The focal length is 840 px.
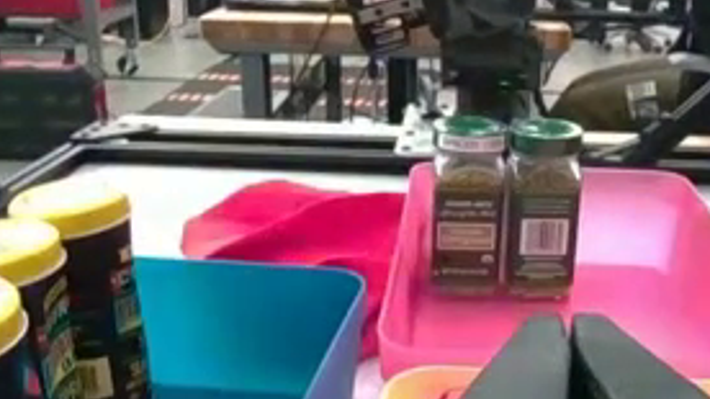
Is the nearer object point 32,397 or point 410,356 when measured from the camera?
point 32,397

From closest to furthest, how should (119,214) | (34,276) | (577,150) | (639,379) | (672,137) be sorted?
(639,379) < (34,276) < (119,214) < (577,150) < (672,137)

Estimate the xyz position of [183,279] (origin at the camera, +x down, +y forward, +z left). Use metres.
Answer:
(0.040, 0.431, 0.082)

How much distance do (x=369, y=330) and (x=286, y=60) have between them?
69.85 inches

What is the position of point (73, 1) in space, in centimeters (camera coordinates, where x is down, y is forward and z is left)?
(-103.0, 464.9, 143.5)

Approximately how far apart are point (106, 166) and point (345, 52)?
44.75 inches

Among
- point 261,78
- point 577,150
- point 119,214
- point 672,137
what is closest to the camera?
point 119,214

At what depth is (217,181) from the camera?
0.754m

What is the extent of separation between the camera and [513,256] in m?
0.508

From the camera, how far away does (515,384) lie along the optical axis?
8.0 centimetres

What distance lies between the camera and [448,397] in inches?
12.63

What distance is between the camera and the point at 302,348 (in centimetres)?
42.6

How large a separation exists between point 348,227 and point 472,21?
15.7 cm

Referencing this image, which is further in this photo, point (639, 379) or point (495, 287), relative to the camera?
point (495, 287)

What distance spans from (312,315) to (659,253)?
0.266 m

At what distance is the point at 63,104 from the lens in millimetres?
3767

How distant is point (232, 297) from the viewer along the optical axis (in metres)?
0.429

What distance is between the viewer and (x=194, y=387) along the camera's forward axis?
440 mm

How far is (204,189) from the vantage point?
0.739 metres

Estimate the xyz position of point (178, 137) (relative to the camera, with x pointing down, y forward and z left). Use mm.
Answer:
(-60, 859, 168)

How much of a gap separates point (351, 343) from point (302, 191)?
236 mm

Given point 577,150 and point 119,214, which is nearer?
point 119,214

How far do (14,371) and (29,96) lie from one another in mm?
3685
